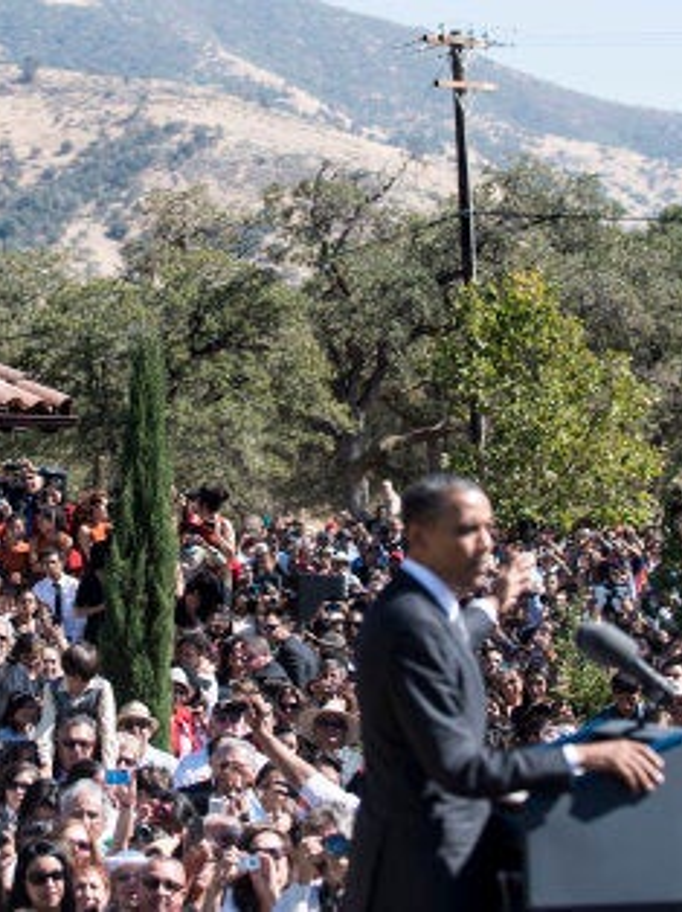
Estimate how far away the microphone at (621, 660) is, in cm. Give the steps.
Edges: (578, 626), (679, 693)
Real size across the line of sight ≈ 25.6 cm
Apparent size = √((679 - 578)² + (693 - 626)²) = 121 px
Focal length ≈ 2640 px
Distance from the camera = focal length × real size / apparent size = 2640 × 25.6 / 121 = 558.5 cm
